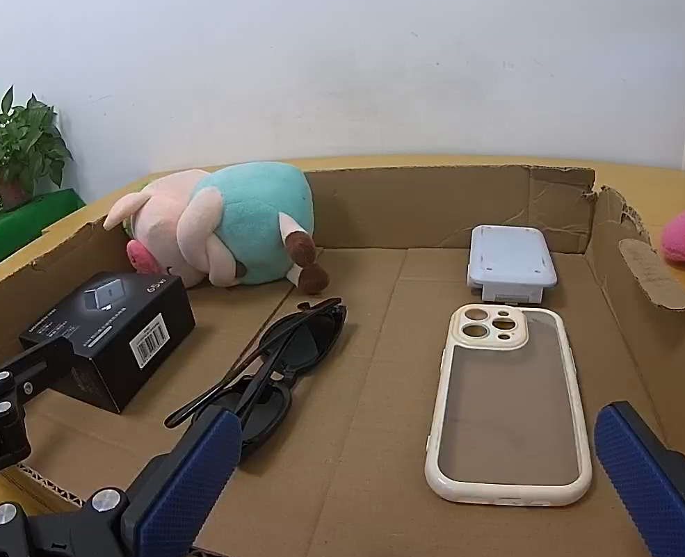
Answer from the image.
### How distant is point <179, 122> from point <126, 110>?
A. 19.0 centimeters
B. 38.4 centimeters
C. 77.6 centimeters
A.

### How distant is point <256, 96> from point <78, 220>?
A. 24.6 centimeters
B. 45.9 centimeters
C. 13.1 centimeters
B.

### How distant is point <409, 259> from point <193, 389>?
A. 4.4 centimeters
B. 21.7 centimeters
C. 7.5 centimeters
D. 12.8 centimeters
B.

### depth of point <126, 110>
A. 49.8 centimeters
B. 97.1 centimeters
B.

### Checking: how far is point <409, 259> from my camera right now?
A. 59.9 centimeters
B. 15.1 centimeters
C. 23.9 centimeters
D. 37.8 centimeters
D.

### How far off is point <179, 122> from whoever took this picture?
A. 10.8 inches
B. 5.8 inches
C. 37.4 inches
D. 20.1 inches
C.

